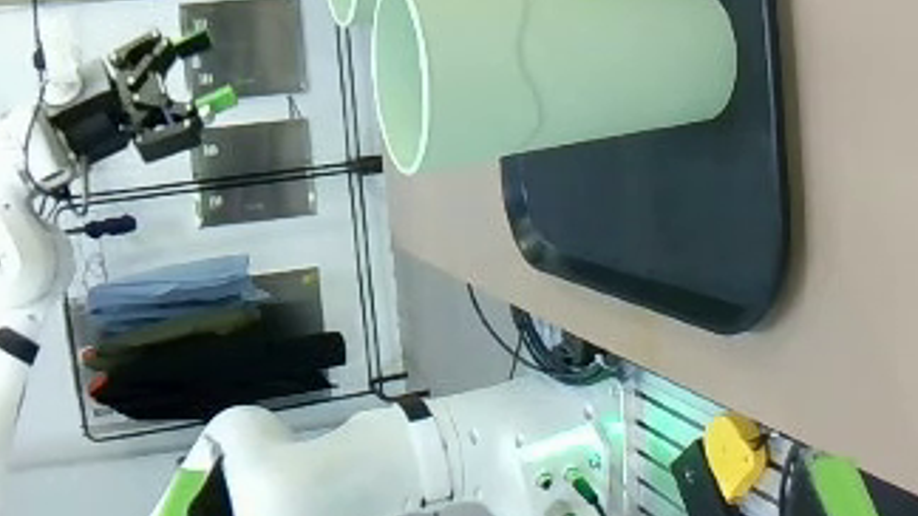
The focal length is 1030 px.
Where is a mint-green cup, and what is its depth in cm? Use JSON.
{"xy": [491, 72], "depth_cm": 42.5}
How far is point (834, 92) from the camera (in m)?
0.417
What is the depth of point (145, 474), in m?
4.092
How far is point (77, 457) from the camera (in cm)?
398.0
